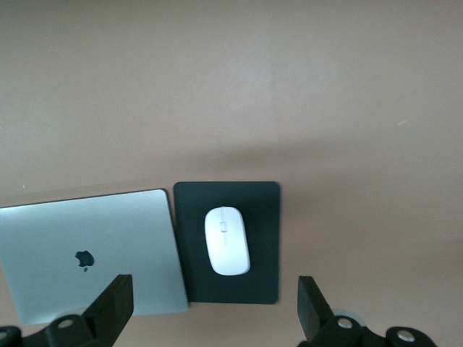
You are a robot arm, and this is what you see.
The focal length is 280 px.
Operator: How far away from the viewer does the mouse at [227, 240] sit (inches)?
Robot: Around 16.3 inches.
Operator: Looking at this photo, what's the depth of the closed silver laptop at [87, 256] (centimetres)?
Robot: The closed silver laptop at [87, 256] sits about 44.6 centimetres away.
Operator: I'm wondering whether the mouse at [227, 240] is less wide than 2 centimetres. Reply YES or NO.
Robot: NO
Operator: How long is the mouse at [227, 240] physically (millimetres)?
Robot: It's about 109 millimetres long.
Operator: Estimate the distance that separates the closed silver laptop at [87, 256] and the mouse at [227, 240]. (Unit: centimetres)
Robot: About 23.0 centimetres apart.
